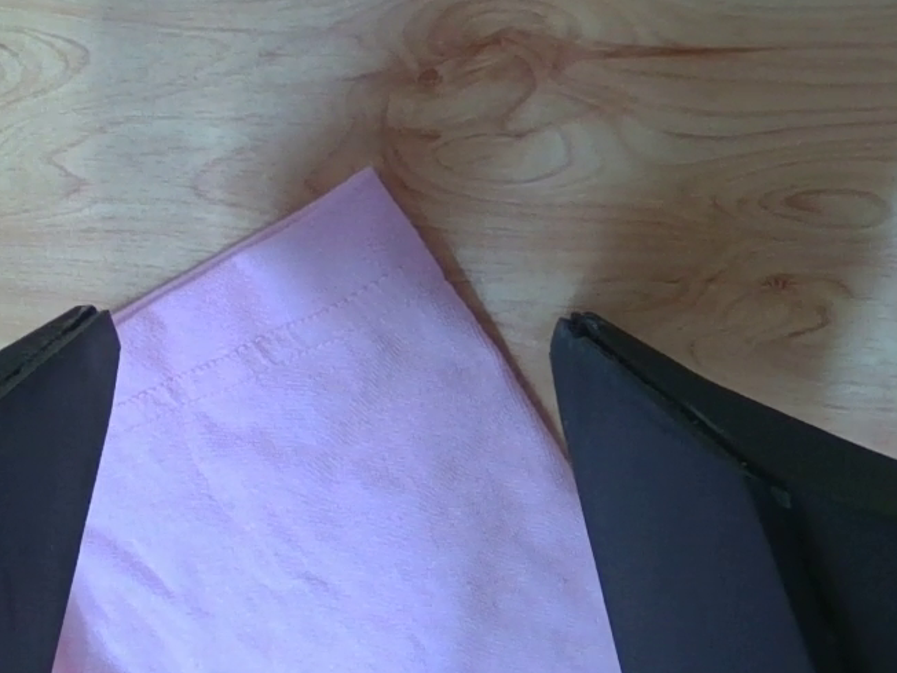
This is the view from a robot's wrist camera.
The Euclidean distance from the gripper fingertips to the pink cloth seen at column 334, row 571 is 7 cm.
